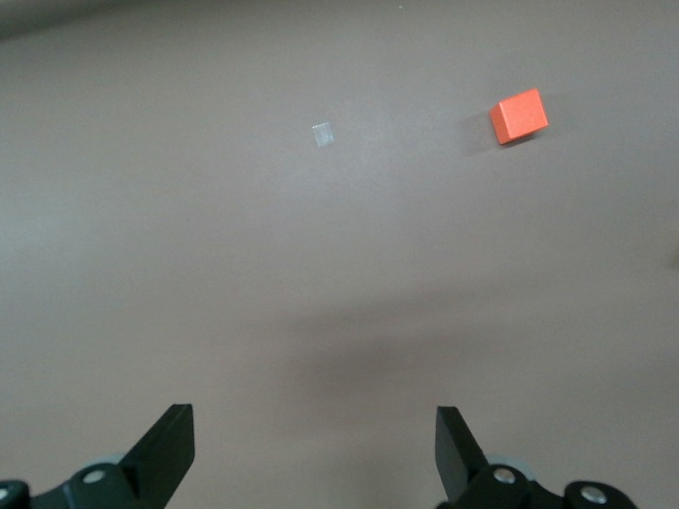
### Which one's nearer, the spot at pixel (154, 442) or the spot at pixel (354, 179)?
The spot at pixel (154, 442).

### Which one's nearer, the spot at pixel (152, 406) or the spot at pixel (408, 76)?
The spot at pixel (408, 76).

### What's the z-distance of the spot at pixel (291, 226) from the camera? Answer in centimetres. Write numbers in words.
Sixty centimetres.

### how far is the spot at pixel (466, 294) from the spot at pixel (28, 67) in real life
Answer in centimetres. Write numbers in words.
Seventy-two centimetres.

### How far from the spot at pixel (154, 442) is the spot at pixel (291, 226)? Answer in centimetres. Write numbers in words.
Forty-nine centimetres.

